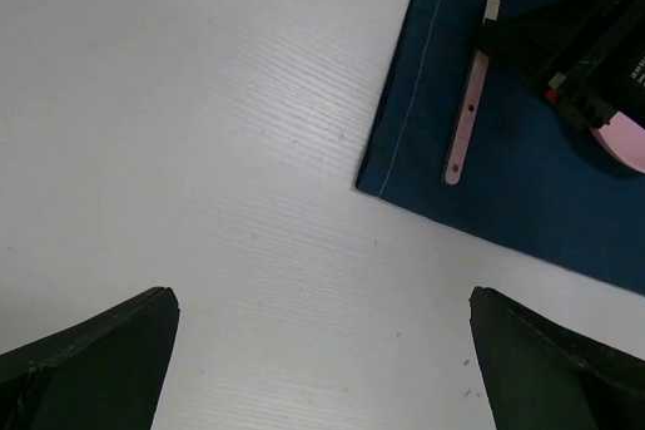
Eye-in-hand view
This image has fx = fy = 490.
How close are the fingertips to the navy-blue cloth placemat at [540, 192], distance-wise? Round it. 0.32 m
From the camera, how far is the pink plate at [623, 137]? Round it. 0.42 m
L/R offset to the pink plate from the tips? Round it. Right 0.25 m
